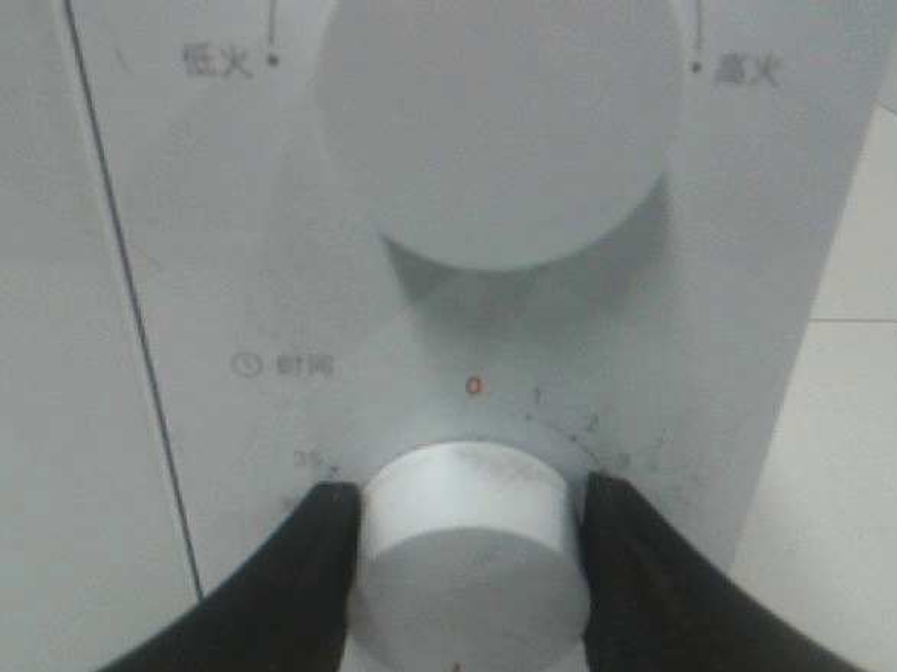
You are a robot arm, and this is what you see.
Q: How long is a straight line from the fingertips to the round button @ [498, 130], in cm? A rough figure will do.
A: The gap is 7 cm.
